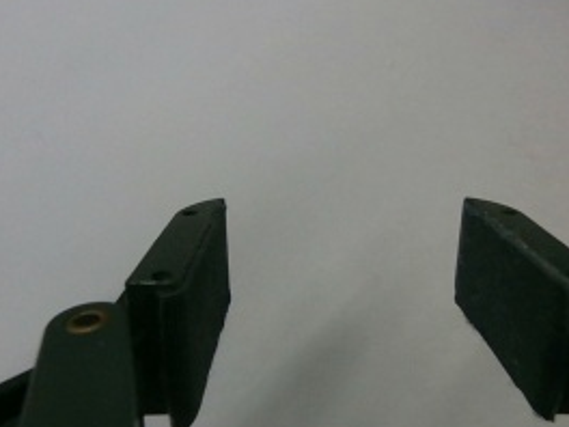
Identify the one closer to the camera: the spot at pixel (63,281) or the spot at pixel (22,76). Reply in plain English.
I'd say the spot at pixel (63,281).

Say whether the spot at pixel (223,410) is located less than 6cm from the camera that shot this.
No.

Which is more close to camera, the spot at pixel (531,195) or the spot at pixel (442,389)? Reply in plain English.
Should be the spot at pixel (442,389).

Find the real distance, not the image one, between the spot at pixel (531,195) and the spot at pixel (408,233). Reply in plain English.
Close to 5.1cm.

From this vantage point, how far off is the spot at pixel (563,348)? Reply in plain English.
I'd estimate 7.0cm.

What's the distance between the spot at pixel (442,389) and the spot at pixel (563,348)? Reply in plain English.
roughly 6.9cm

